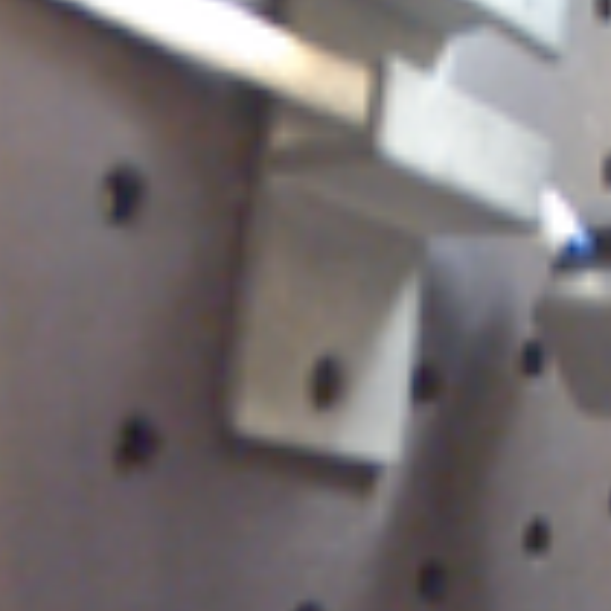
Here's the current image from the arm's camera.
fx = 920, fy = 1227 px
depth reading for the spot at <423, 48>: 13.7 cm
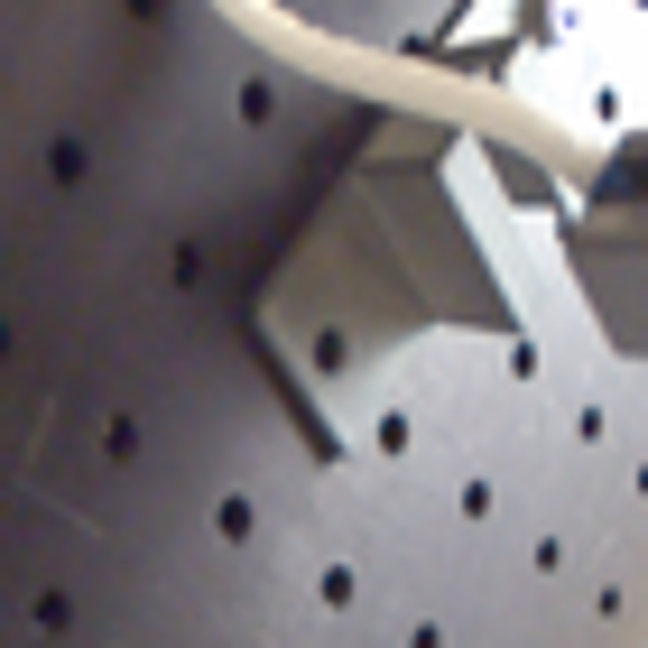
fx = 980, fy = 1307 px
depth reading for the spot at <523, 374>: 20.8 cm
